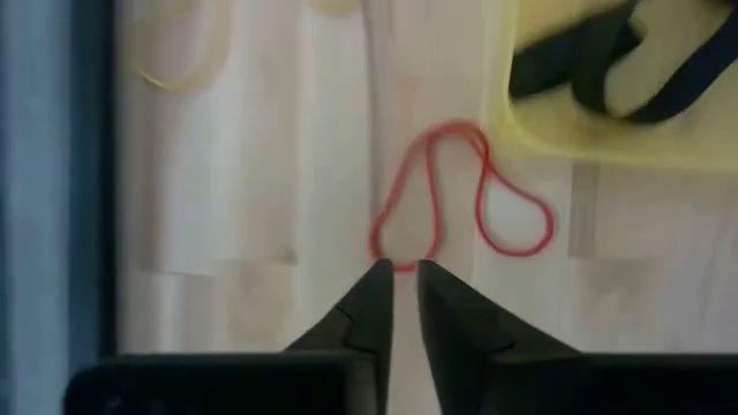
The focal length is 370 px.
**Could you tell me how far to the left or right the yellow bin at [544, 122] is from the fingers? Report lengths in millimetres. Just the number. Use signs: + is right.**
69

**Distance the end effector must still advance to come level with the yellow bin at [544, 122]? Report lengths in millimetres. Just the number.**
78

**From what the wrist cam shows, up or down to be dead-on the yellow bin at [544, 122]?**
up

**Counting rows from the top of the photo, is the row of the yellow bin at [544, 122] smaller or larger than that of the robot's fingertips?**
smaller

